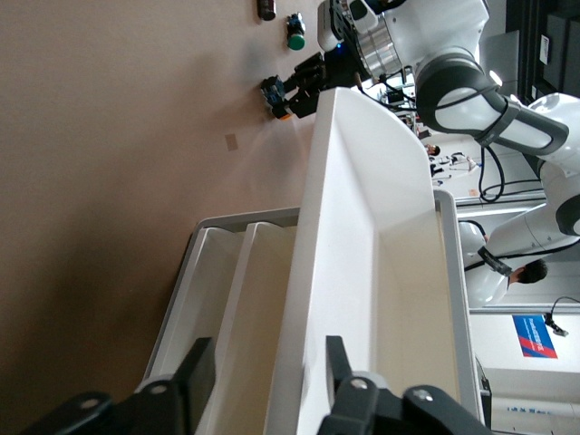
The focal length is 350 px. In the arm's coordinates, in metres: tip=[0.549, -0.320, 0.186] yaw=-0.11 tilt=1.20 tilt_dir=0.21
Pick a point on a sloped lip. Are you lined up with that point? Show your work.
Sloped lip: pixel (300, 300)
Spot straight below the gripper: (15, 340)
Offset right in the image ≈ -0.007 m (as if seen from straight overhead; perspective puts the point's pixel right of the landing spot)
Offset up in the image ≈ 0.024 m
Image right, in the arm's axes = (cos(yaw), sin(yaw)) = (cos(-0.11), sin(-0.11)) = (0.994, -0.110)
Image up, in the arm's axes = (-sin(yaw), cos(yaw)) = (0.110, 0.994)
Move = offset right × image right + offset up × image up = -0.007 × (0.994, -0.110) + 0.024 × (0.110, 0.994) = (-0.004, 0.025) m
Target = tip + move = (0.549, -0.320) + (-0.004, 0.025) = (0.545, -0.295) m
Length of the move = √((-0.004)² + 0.025²) = 0.025 m
Lined up (within 0.02 m)? 0.025 ≥ 0.02, so no
